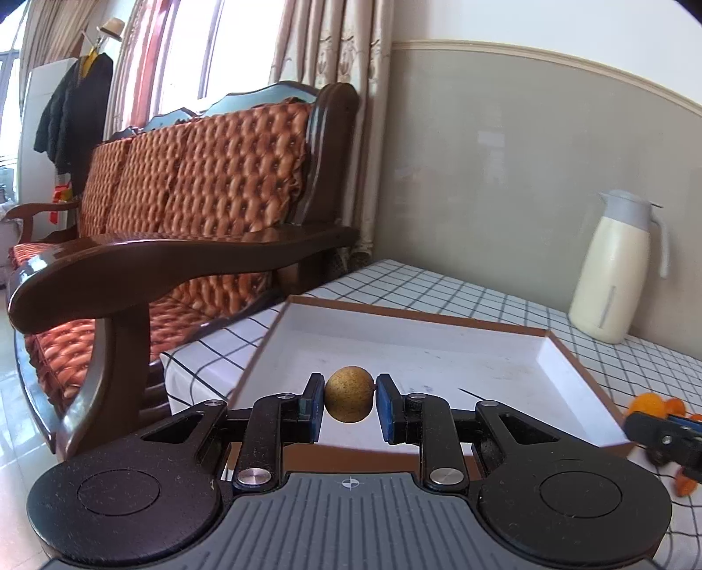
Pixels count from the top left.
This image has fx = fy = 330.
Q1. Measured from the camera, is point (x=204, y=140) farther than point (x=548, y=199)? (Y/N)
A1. Y

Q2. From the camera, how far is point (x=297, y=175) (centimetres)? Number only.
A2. 62.6

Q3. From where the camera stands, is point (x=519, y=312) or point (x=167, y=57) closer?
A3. point (x=519, y=312)

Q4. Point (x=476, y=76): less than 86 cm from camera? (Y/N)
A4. Y

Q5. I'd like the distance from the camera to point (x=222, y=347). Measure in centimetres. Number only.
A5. 33.6

